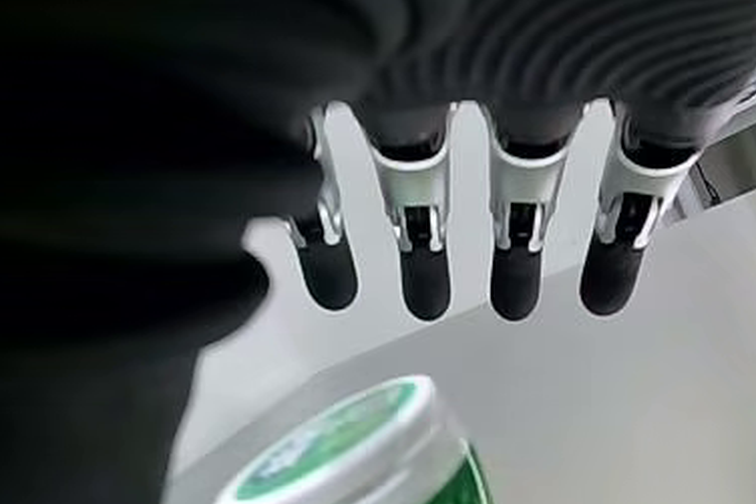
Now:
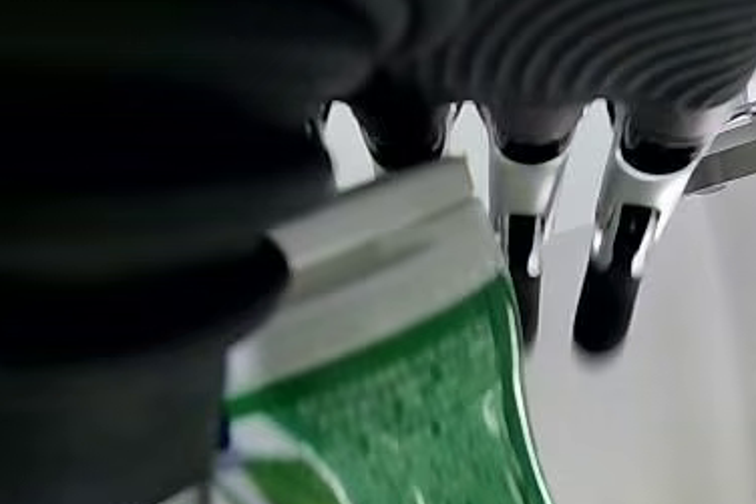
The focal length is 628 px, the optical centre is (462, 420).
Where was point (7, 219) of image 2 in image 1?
on the gripper
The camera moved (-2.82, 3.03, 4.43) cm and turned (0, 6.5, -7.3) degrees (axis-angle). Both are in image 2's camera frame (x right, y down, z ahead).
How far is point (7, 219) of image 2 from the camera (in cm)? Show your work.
Match in image 1: it moves with the camera, so can't triangulate
Depth: about 4.4 cm
